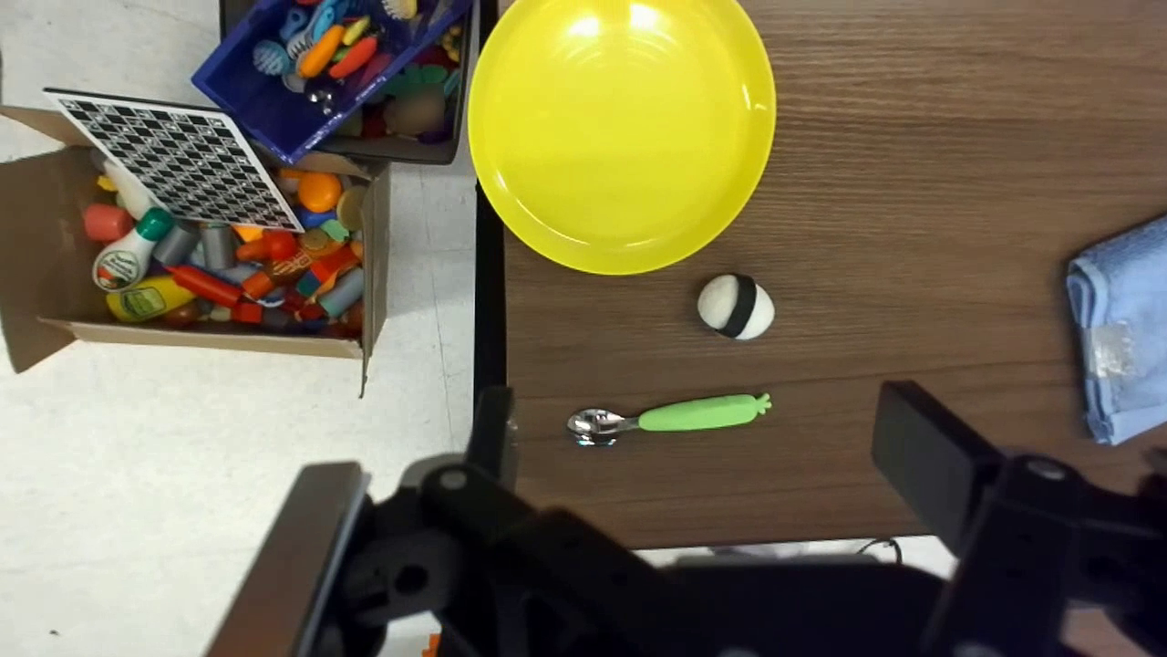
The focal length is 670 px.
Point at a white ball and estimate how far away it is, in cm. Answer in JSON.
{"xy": [720, 302], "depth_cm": 42.3}
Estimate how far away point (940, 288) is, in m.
0.47
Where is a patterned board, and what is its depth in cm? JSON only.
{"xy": [181, 161], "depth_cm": 81.1}
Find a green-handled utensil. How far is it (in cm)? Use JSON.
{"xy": [703, 413], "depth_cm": 48.3}
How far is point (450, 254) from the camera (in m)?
1.14
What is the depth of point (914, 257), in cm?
45.6
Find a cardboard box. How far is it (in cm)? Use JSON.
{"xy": [215, 339], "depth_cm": 95.8}
